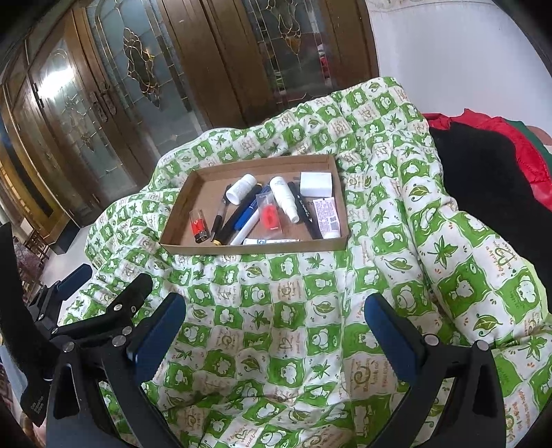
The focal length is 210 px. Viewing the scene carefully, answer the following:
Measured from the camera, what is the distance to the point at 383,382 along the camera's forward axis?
10.8 centimetres

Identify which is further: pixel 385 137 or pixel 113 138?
pixel 113 138

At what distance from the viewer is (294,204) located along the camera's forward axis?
34.3 centimetres

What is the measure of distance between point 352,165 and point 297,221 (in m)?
0.155

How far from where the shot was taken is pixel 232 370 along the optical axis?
0.689 feet

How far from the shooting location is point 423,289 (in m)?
0.156

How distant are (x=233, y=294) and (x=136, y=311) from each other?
182mm

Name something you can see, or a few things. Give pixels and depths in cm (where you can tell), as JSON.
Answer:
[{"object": "tube", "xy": [326, 217], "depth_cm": 33.2}, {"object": "red lighter", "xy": [199, 226], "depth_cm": 36.5}, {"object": "white charger block", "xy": [316, 183], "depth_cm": 36.0}, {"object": "clear packet", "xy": [269, 215]}, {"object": "white spray bottle", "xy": [285, 198], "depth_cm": 34.5}, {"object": "shallow cardboard tray", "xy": [204, 188], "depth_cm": 45.2}]

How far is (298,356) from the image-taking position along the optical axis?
8.58 inches

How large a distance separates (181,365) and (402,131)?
475 mm

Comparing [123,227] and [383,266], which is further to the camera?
[123,227]

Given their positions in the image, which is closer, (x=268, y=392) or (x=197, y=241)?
(x=268, y=392)

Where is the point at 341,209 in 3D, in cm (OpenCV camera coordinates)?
(10.2, -3.3, 31.7)

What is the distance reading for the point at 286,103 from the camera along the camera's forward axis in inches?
39.22

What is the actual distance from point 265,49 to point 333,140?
824mm

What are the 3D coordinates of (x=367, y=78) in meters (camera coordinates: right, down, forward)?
(0.476, -0.789, 0.820)

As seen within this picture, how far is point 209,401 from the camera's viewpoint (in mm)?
181

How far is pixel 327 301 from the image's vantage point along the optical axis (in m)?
0.258
